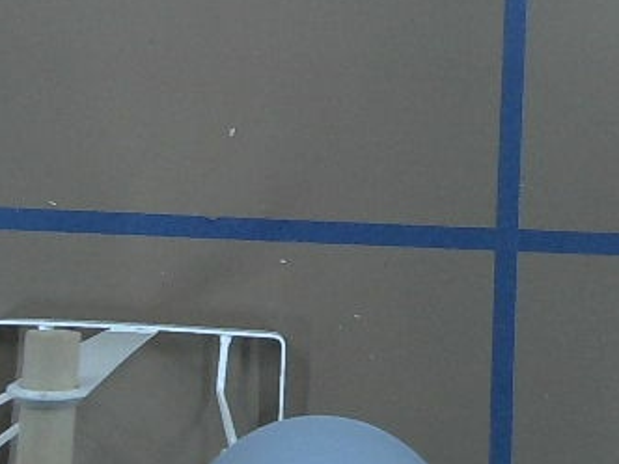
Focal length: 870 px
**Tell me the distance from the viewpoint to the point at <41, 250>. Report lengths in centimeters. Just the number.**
38.7

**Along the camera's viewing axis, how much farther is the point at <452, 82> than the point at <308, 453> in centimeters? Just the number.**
23.1

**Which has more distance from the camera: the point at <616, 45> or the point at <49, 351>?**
point at <616, 45>

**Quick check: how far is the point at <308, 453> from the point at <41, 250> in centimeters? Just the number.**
25.4

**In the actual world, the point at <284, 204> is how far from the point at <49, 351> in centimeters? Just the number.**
19.0

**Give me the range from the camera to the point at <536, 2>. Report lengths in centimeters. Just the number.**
39.9

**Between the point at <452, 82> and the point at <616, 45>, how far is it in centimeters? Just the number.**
7.7

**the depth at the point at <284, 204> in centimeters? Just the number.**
39.2

